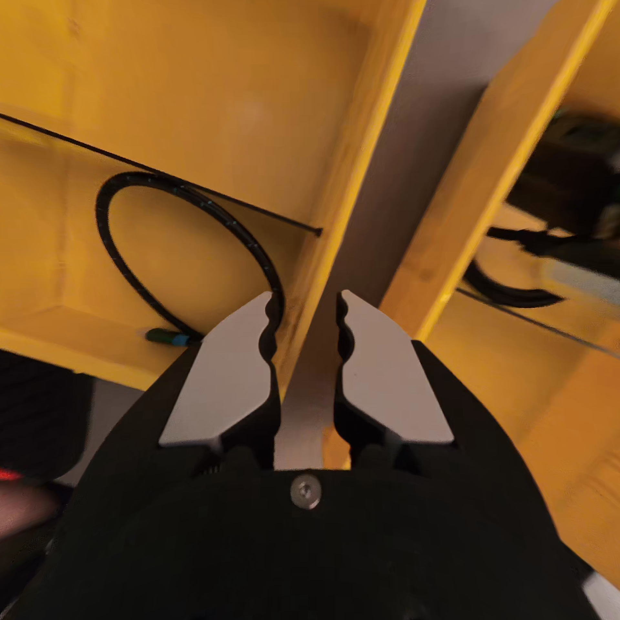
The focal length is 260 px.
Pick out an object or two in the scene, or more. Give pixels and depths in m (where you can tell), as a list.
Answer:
- blurred switch [575, 178]: 0.119 m
- green-blue plug [168, 335]: 0.214 m
- black cable [114, 255]

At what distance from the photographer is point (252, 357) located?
87 millimetres

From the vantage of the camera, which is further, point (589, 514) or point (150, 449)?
point (589, 514)

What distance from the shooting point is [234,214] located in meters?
0.201

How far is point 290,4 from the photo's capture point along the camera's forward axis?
0.165 meters

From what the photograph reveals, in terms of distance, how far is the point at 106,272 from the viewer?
0.708ft

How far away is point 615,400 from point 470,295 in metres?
0.133

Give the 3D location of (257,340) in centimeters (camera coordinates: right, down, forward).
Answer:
(-1.9, 1.1, 9.5)

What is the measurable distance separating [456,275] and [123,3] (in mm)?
262

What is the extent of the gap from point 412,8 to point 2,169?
0.234m

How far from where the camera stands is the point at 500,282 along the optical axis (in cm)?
21.3

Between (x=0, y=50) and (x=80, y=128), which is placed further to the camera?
(x=80, y=128)

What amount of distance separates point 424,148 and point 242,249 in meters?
0.155

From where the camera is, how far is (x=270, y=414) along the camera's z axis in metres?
0.072

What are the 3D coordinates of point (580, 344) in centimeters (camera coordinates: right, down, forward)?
(23.5, 3.0, 22.6)

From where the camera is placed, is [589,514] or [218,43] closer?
[218,43]

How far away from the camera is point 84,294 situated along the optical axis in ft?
0.725

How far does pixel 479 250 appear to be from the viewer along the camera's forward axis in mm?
207
